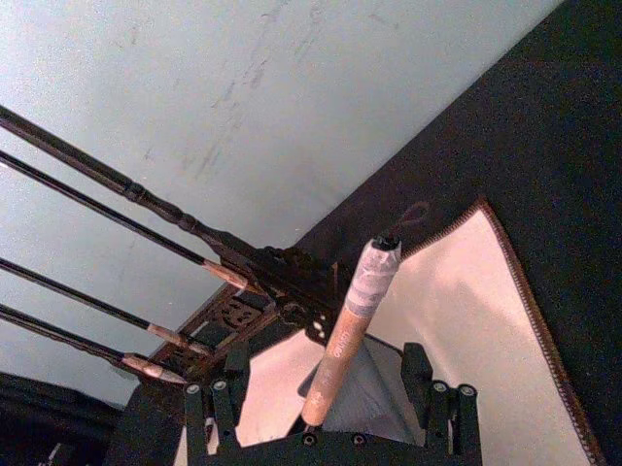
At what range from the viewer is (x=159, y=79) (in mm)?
382

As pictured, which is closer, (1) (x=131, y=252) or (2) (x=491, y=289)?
(2) (x=491, y=289)

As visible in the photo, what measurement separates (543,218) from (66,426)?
1098mm

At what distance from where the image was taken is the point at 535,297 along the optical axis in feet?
0.685

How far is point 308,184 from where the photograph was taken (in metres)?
0.462

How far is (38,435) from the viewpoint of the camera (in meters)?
0.880

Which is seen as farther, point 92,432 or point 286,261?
point 92,432

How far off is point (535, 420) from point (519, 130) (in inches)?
7.89

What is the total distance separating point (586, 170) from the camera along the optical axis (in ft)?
0.727

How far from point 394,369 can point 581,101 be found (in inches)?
8.34

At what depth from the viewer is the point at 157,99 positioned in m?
0.398

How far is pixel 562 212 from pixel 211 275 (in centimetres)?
48.5

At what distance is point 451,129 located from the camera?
35.1 cm

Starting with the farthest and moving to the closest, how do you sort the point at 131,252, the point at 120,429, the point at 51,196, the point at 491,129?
1. the point at 120,429
2. the point at 131,252
3. the point at 51,196
4. the point at 491,129

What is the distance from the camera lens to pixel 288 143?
0.424m

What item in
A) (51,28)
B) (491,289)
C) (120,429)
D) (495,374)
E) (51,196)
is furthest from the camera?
(120,429)

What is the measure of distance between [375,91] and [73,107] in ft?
1.054

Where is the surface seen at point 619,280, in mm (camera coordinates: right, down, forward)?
(147, 22, 179)

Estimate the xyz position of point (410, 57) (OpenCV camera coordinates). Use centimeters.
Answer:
(9.4, -16.3, 35.3)

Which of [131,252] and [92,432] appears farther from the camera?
[92,432]

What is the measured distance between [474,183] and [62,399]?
106.0 cm

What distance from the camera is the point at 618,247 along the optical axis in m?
0.187

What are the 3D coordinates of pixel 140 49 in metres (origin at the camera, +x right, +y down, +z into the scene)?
(-0.161, -0.176, 0.362)
